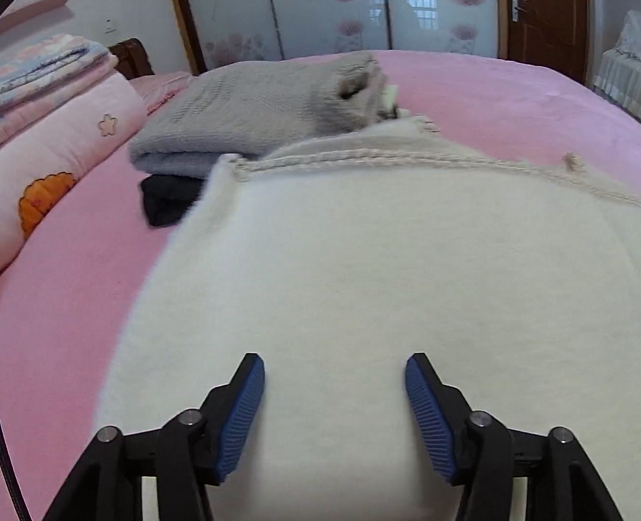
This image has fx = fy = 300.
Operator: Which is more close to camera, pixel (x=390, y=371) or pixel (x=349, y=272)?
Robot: pixel (x=390, y=371)
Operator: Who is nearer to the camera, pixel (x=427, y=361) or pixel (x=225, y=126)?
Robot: pixel (x=427, y=361)
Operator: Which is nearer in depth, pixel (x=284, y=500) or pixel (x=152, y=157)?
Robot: pixel (x=284, y=500)
